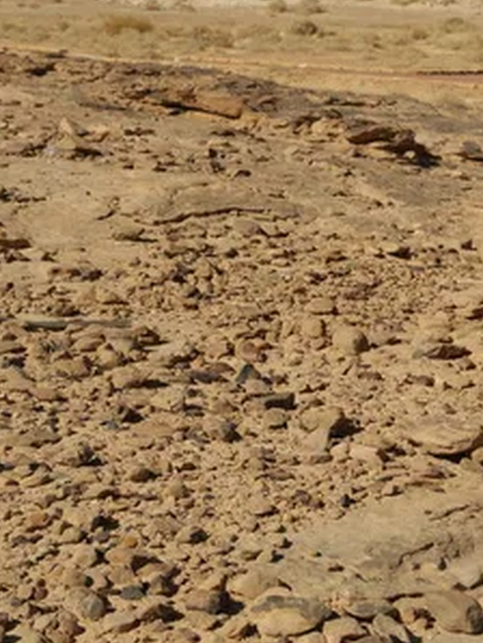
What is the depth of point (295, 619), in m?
4.38
